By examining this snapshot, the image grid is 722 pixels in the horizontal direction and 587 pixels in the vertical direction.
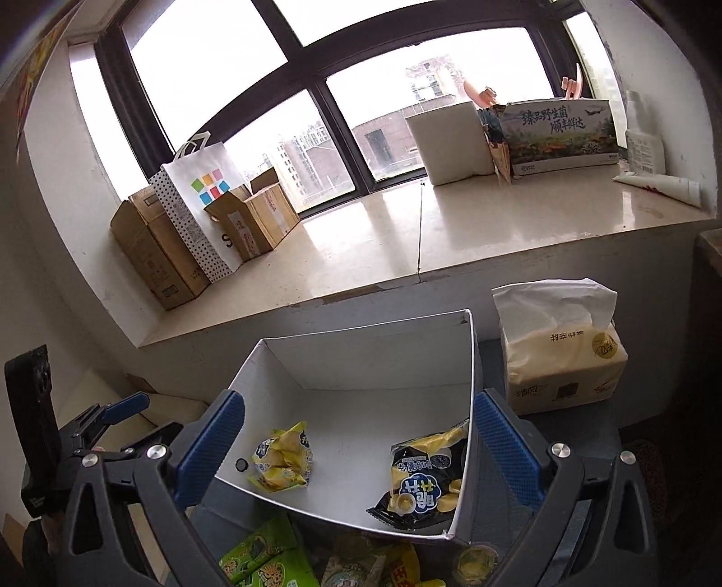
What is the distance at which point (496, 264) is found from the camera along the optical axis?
0.966 ft

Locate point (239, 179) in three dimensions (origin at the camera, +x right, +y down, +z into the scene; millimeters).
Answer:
(-412, -470, 840)

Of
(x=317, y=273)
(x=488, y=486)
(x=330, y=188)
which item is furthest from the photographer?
(x=330, y=188)

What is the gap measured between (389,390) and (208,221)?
687 mm

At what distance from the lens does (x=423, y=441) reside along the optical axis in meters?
0.233

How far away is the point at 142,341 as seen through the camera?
0.739m

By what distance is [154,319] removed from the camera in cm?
79.8

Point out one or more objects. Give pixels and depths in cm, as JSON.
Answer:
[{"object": "black-and-yellow chip bag", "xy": [424, 478], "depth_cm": 20.0}, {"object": "yellow snack bag", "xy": [284, 456], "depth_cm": 28.9}, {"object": "white open box", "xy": [361, 356], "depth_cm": 34.1}, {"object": "tissue pack", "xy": [560, 356], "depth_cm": 20.9}]

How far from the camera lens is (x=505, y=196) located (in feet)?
1.341

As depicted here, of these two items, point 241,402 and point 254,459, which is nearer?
point 241,402

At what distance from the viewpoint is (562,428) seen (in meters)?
0.218

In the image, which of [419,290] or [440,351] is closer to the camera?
[440,351]

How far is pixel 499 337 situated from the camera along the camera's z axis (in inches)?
14.07

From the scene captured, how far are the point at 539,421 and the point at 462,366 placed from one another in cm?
11.5

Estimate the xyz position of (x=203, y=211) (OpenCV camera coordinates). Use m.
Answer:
(-0.443, -0.295, 0.684)

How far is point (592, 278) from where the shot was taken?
25.7cm

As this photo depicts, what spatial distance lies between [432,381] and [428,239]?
0.203 m

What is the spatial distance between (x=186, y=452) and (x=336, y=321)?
0.346 metres
